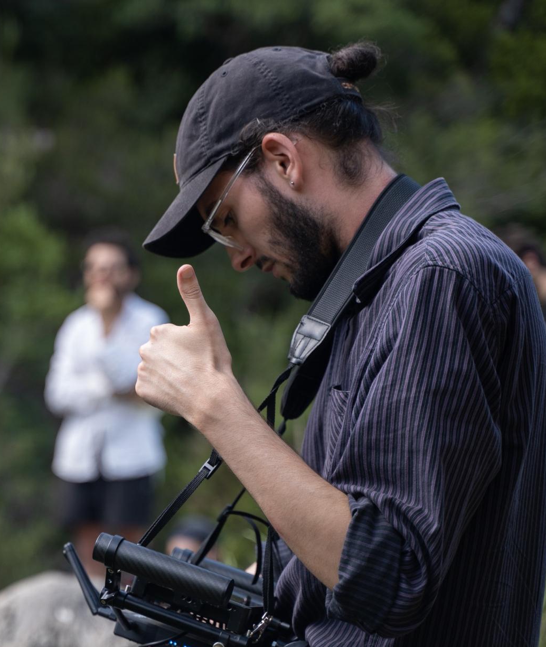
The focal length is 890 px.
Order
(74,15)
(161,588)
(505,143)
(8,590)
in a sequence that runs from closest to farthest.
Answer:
(161,588), (8,590), (505,143), (74,15)

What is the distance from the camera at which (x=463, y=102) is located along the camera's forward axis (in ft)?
25.6

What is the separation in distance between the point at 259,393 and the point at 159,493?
1.97 meters

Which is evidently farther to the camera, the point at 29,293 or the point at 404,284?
the point at 29,293

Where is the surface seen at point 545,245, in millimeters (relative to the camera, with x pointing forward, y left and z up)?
(6163, -1901, 541)

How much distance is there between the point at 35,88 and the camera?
9.68 metres

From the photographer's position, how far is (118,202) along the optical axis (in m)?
9.39

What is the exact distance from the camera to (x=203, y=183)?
167 centimetres

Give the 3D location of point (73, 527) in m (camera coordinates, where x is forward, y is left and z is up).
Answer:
(4.72, 1.06, -1.08)

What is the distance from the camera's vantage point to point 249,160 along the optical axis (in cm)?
164

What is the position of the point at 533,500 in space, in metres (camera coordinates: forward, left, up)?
(1.44, -0.43, -0.29)

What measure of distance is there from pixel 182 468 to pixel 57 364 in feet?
9.23

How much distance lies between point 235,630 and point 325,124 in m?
0.92

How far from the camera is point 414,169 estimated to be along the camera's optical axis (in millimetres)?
7455

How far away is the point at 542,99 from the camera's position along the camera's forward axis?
21.5ft

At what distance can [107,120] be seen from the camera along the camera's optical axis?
9488 millimetres

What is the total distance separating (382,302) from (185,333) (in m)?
0.34

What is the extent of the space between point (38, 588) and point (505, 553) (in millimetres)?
2936

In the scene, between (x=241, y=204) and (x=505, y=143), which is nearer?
(x=241, y=204)

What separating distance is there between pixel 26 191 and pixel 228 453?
8057mm

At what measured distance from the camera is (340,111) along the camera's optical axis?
169 centimetres

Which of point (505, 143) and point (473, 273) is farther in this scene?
point (505, 143)

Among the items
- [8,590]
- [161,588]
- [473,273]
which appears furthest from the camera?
[8,590]
